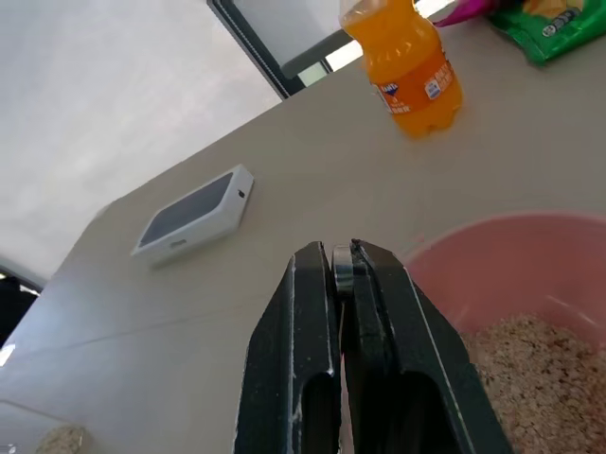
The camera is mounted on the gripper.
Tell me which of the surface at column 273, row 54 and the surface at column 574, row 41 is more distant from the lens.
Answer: the surface at column 273, row 54
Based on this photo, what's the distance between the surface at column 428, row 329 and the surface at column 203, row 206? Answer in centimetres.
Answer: 41.8 cm
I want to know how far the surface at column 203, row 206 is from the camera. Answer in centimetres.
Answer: 45.5 cm
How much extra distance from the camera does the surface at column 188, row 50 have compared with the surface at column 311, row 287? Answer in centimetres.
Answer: 72.6 cm
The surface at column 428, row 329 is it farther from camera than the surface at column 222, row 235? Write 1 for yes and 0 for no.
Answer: 0
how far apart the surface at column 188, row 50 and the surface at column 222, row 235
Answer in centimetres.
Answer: 54.6 cm
